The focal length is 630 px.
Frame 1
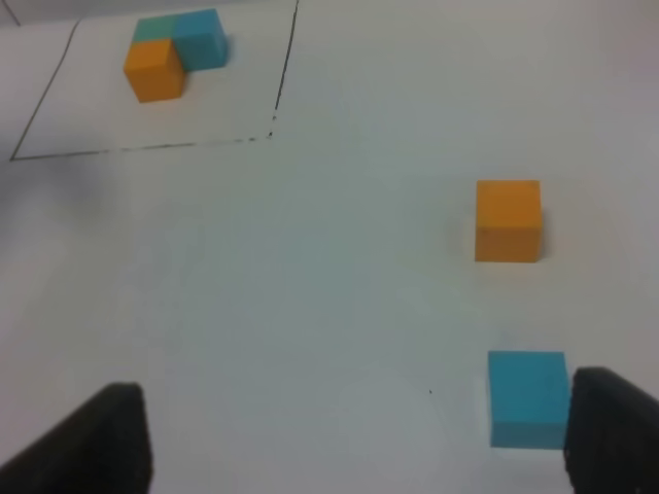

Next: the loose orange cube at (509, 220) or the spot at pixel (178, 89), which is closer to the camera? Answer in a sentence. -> The loose orange cube at (509, 220) is in front.
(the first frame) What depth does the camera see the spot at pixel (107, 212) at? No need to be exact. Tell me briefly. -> About 19 inches from the camera.
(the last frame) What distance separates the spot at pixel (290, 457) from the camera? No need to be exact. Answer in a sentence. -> The depth is 14 inches.
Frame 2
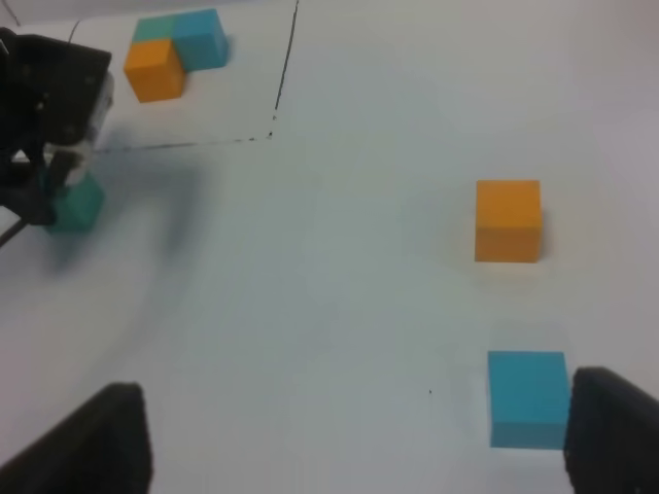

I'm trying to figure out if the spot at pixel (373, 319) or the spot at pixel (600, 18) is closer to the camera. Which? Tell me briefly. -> The spot at pixel (373, 319).
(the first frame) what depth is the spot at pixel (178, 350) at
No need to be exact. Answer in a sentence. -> It's about 16 inches away.
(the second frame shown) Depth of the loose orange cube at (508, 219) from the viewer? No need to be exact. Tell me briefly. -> Looks like 15 inches.
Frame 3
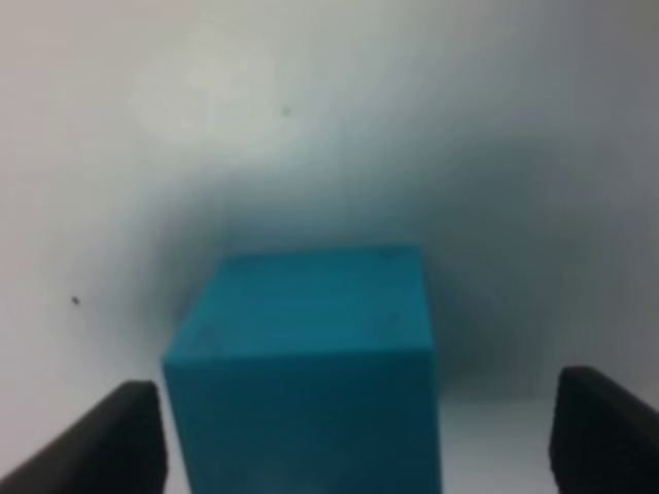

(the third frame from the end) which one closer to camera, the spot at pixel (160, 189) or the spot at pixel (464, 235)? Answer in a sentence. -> The spot at pixel (464, 235) is closer.
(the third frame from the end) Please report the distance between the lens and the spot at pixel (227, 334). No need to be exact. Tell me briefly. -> 16 inches or so.
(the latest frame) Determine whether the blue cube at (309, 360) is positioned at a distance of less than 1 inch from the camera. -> No
